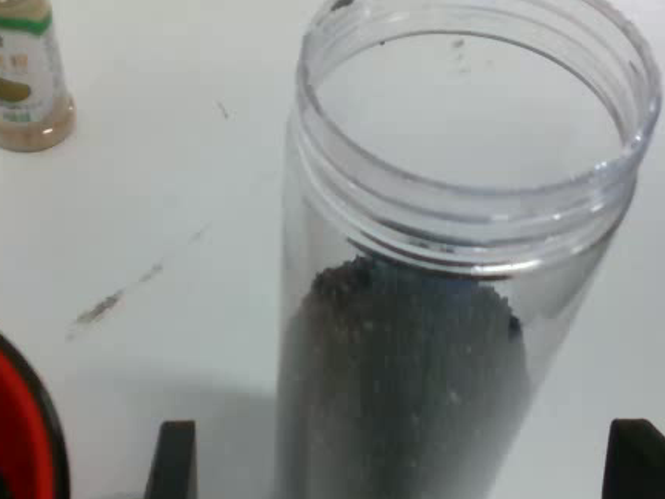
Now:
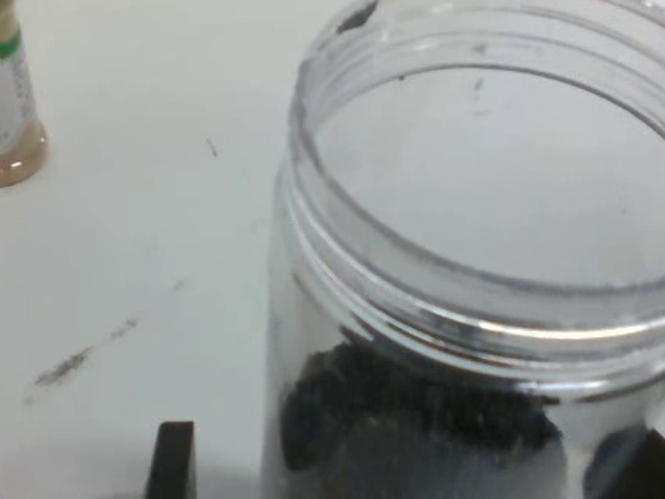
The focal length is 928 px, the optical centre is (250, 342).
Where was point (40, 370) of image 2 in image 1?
[80, 310]
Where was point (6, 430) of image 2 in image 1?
[53, 363]
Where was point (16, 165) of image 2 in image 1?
[47, 132]
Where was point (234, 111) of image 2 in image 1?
[243, 77]
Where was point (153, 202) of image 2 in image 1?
[172, 162]
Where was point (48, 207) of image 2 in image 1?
[79, 168]
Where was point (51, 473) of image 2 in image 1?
[94, 398]
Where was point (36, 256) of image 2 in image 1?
[70, 212]
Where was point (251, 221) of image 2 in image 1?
[261, 176]
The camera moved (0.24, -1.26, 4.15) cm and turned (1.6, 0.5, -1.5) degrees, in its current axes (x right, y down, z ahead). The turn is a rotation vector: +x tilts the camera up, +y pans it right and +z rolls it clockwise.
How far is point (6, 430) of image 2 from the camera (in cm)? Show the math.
In image 1: (53, 363)
Lens distortion: small
Corrected for the turn = (53, 363) rotated by (-1.6, -0.5, 1.5) degrees = (44, 384)
Disparity in y = 384 - 430 = -46 px
Pixels from centre = 384 - 342 = 42 px
Depth = (focal length · move down - pixels from centre · move ahead) / disparity = (928 · (-1.26) - 42 · 4.15) / (-46) = (-1169.28 - 174.3) / (-46) = -1343.58 / (-46) = 29.2 cm
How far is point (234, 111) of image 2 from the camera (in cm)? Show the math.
In image 1: (243, 77)
Lens distortion: small
Corrected for the turn = (243, 77) rotated by (-1.6, -0.5, 1.5) degrees = (242, 105)
Disparity in x = 242 - 234 = 8 px, too small to triangulate
Depth ≈ 38.2 cm
